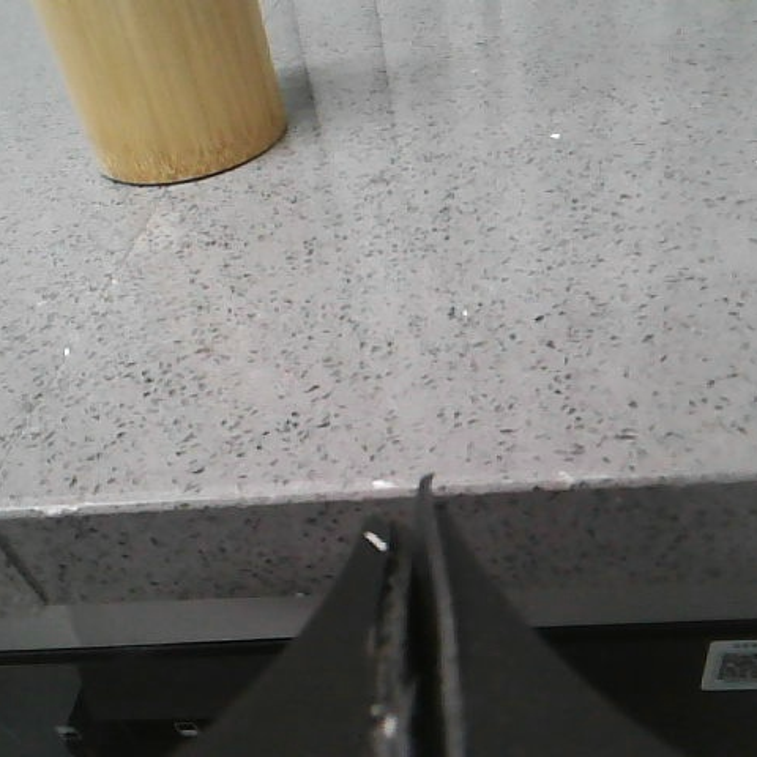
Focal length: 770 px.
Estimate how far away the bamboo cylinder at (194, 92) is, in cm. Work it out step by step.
Real size ≈ 8.0 cm
Opposite edges: (70, 92), (281, 92)
Size in the image = 281 − 70 = 211 px
Depth = focal length × real size ÷ size in the image = 770 × 8.0 ÷ 211 = 29.2 cm
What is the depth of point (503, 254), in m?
0.23
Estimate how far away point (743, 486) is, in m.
0.16
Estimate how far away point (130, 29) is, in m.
0.27
